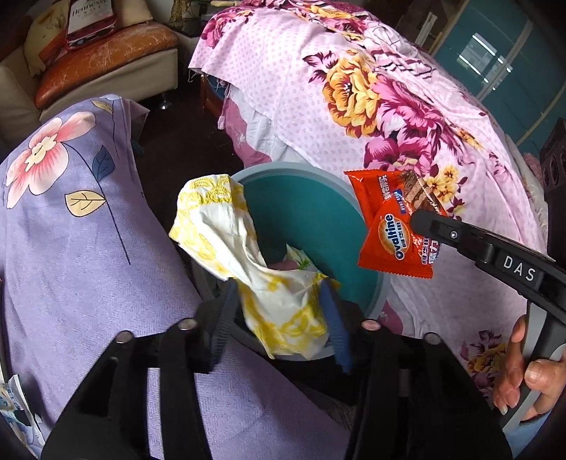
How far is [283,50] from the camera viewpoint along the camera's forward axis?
0.270 meters

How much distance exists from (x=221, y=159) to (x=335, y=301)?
81.8cm

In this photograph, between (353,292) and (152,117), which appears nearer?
(353,292)

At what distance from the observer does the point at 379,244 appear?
140 millimetres

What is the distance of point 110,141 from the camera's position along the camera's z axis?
0.604ft

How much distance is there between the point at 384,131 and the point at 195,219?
253 millimetres

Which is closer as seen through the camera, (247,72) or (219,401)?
(219,401)

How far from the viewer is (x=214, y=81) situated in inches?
17.51

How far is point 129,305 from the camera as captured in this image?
0.116 metres

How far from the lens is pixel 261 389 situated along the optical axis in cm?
12.5

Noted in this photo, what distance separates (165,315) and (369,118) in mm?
305

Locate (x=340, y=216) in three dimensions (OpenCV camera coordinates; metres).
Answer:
(0.084, -0.020, 0.311)

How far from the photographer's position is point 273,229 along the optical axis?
0.387 meters

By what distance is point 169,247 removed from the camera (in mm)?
169

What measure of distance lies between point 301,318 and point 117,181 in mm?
192

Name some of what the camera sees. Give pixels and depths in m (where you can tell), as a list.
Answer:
- pink flowered bedspread (354, 87): 0.237 m
- crumpled yellow-and-white wrapper (219, 219): 0.116 m
- purple flowered cloth (69, 230)
- sofa (105, 62)
- orange wrapper (394, 226): 0.141 m
- teal bin (283, 168): 0.272 m

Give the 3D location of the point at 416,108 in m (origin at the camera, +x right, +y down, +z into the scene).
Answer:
(0.179, -0.160, 0.217)

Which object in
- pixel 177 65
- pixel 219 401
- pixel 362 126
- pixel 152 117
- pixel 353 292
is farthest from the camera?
pixel 152 117
